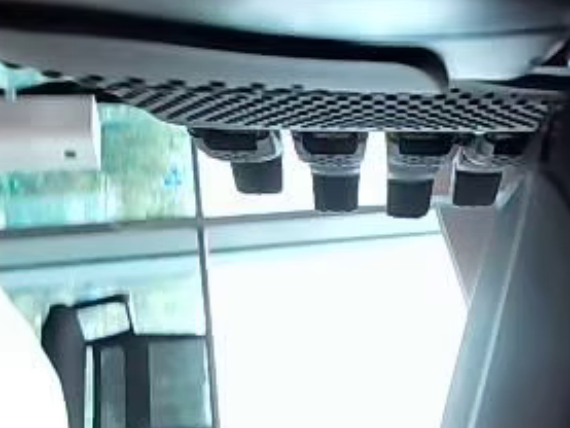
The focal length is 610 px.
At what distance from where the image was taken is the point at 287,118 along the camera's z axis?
0.088m

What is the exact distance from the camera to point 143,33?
60mm

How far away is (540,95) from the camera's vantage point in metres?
0.064

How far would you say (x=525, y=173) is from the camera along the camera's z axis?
6.4 centimetres

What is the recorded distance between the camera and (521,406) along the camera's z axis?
0.178ft

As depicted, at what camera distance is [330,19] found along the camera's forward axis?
54 mm

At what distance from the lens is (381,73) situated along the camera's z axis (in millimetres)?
61

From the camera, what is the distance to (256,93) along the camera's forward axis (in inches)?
2.97

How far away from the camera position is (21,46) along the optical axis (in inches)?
2.51

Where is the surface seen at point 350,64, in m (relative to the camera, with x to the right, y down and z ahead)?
(0.007, -0.014, 0.060)
